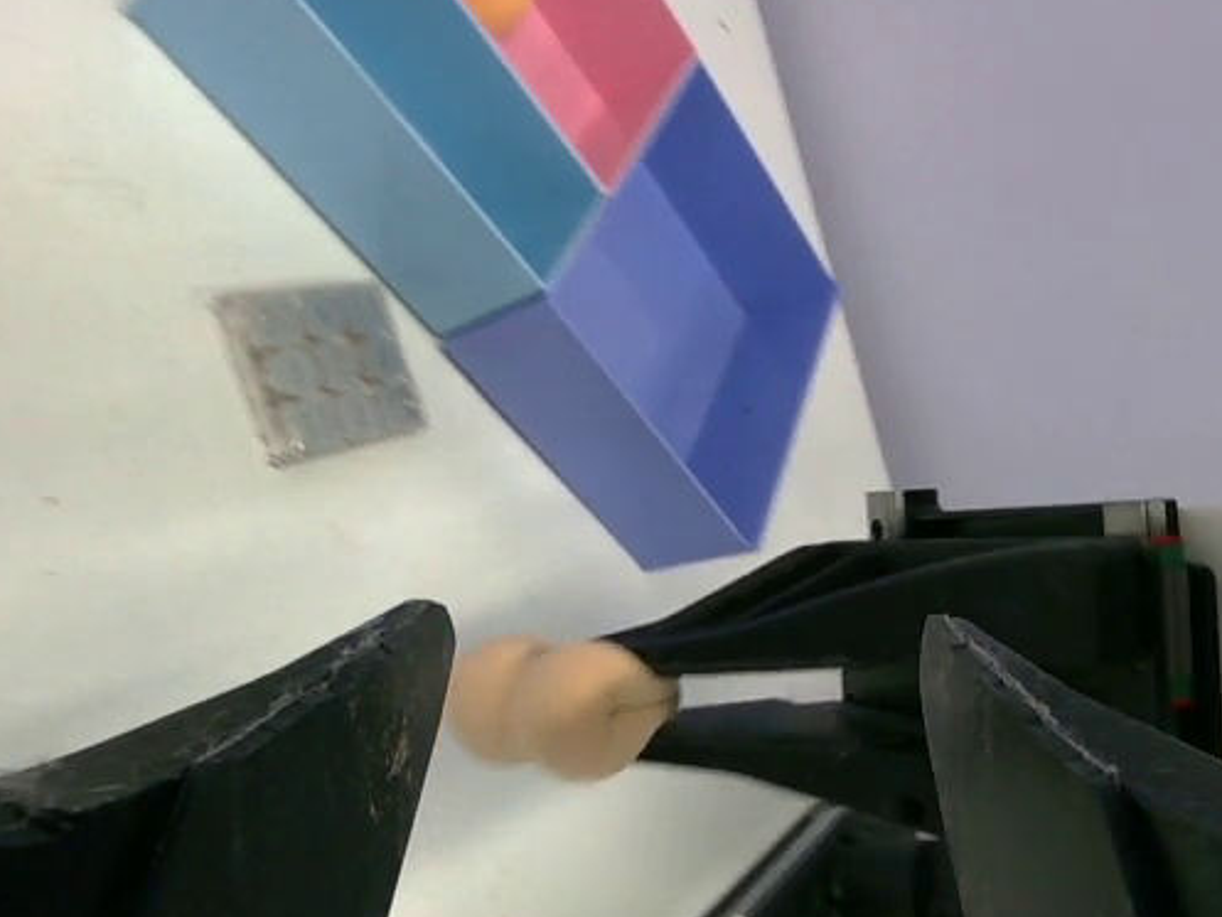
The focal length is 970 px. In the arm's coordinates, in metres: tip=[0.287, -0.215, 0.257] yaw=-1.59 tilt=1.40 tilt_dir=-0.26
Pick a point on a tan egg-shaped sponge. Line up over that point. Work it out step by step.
Tan egg-shaped sponge: at (588, 706)
Going straight down, the gripper lands at: (44, 766)
Offset right in the image: about 0.026 m
Offset up in the image: about -0.002 m
Image right, in the arm's axes = (cos(yaw), sin(yaw)) = (cos(-1.59), sin(-1.59)) = (-0.019, -1.000)
Image up, in the arm's axes = (-sin(yaw), cos(yaw)) = (1.000, -0.019)
Move = offset right * image right + offset up * image up = 0.026 * (-0.019, -1.000) + (-0.002) * (1.000, -0.019) = (-0.002, -0.026) m
New position = tip + move = (0.287, -0.215) + (-0.002, -0.026) = (0.285, -0.241) m
Distance to move = sqrt((-0.002)^2 + (-0.026)^2) = 0.026 m
Lined up before moving (within 0.02 m)? 0.026 >= 0.02, so no
